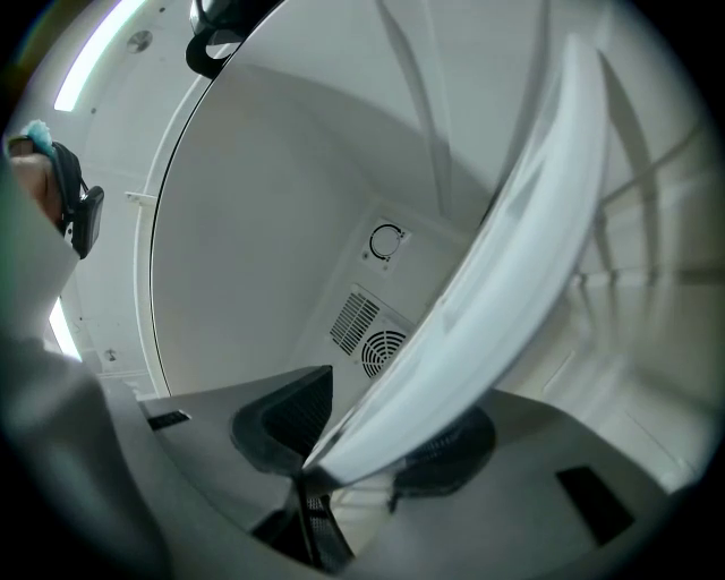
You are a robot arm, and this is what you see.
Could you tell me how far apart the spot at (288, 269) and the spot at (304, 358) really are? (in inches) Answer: 7
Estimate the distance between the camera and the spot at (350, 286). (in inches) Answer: 9
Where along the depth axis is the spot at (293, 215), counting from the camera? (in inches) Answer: 6
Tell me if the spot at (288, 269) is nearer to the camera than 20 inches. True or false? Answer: true
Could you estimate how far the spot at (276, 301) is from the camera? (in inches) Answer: 7
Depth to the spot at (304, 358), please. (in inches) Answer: 11
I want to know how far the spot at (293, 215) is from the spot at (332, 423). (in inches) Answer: 13
